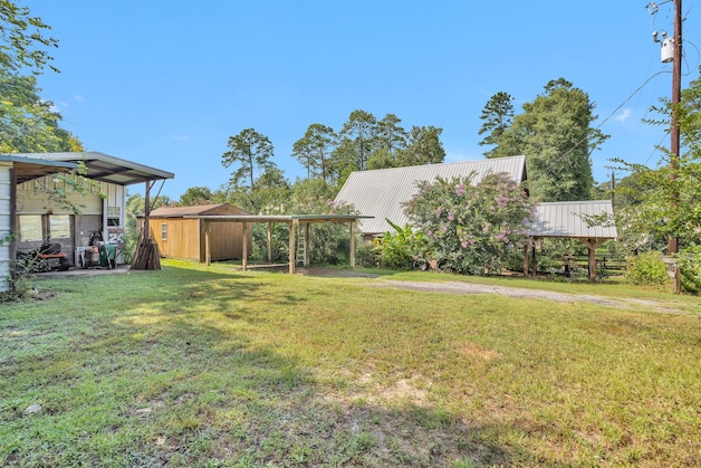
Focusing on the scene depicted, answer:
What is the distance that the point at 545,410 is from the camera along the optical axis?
9.34 feet

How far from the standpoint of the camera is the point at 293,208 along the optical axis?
55.8ft

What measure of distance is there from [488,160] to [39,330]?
2184 centimetres

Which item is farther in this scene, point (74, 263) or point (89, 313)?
point (74, 263)

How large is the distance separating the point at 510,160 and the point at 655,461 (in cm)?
1988

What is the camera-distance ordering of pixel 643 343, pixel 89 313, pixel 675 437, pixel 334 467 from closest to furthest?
pixel 334 467, pixel 675 437, pixel 643 343, pixel 89 313

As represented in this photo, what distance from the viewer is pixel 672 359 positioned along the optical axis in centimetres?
408

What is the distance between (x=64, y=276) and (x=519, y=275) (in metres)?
16.3

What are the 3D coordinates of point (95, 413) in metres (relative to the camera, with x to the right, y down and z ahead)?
(-1.98, 1.39, 2.59)

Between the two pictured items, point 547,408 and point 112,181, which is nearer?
point 547,408

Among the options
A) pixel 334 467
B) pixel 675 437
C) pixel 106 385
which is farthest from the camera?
pixel 106 385

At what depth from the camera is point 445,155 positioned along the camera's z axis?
122 ft

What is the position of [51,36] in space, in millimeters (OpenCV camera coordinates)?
(-8097, -5364, 9014)

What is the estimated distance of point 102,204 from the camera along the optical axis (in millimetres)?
12418

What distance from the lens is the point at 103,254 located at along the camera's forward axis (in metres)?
11.4

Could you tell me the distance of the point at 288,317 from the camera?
563 cm

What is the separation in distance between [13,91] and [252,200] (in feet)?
43.0

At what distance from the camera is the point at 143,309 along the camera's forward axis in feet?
19.1

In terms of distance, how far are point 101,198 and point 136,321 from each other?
9.62 metres

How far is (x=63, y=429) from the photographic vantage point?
238 cm

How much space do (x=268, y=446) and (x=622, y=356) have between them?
4301mm

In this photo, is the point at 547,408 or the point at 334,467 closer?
the point at 334,467

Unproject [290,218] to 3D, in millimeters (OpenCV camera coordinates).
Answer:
(-2097, -557, 11725)
